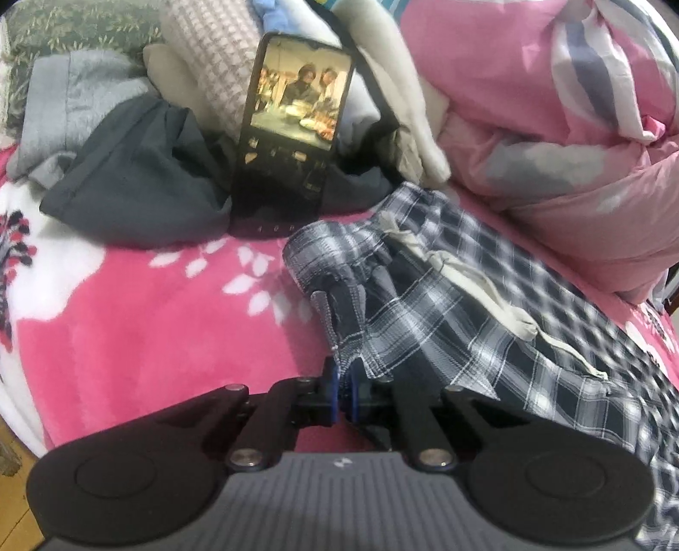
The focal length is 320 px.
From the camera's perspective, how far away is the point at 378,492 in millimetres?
49

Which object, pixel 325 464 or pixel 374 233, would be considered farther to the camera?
pixel 374 233

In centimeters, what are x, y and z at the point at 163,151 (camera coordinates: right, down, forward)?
(-13.2, -9.5, 20.4)

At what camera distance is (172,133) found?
0.22 metres

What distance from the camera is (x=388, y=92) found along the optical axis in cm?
29.6

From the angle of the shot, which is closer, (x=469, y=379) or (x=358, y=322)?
(x=358, y=322)

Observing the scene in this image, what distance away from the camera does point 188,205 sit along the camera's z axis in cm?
19.1

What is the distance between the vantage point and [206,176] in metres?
0.23

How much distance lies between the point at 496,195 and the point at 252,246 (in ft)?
1.39

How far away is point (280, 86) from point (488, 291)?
0.769 feet

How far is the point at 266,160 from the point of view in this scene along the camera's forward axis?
0.711 ft

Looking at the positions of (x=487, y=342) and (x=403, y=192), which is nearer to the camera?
(x=487, y=342)

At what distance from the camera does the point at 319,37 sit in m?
0.25

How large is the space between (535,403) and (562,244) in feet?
1.21

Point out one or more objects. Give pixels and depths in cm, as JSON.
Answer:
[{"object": "plaid trousers", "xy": [446, 322], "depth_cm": 21.2}, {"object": "pale drawstring", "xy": [468, 279], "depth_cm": 25.7}]

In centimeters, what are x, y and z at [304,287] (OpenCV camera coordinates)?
(-1.9, 0.7, 17.6)

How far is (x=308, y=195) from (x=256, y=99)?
89 millimetres

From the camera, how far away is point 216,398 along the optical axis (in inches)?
3.30
